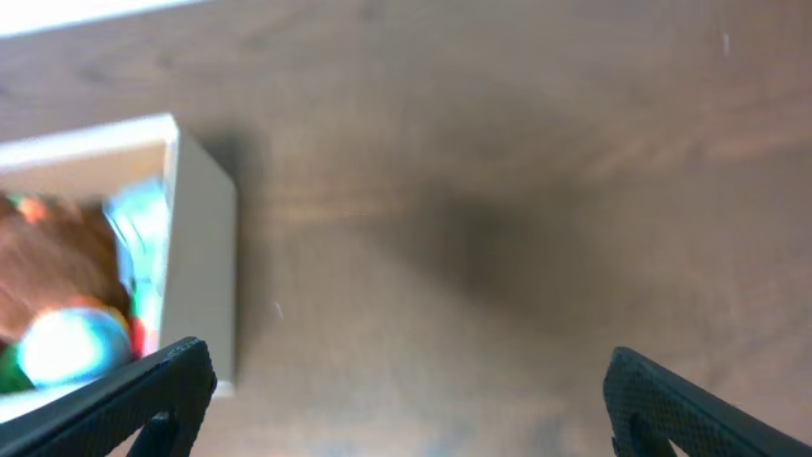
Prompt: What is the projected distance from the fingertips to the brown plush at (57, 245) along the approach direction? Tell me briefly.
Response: Something like 7.7 inches.

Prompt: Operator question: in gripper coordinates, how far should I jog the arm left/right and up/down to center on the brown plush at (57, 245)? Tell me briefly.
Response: You'd move 10.2 inches left and 2.7 inches down.

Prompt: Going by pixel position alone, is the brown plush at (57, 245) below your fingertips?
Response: No.

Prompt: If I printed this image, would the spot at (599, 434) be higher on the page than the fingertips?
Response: No.

